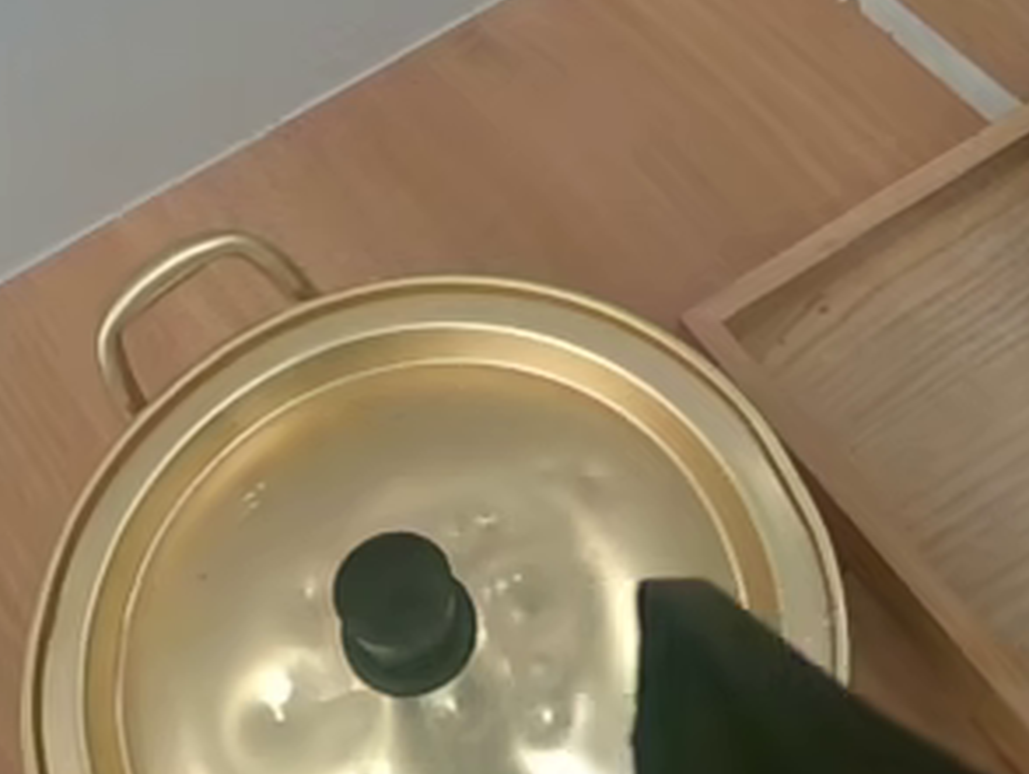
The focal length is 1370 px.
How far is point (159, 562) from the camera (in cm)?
30.5
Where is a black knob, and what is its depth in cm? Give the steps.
Pixel: (404, 607)
Endpoints: (366, 544), (437, 685)
Apparent span = sqrt((437 - 366)**2 + (685 - 544)**2) = 158 px
Physical span ~ 3.2 cm
Depth = focal length * physical span / apparent span = 1370 * 3.2 / 158 = 27.7 cm
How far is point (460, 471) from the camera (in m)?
0.300
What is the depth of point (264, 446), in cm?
31.6
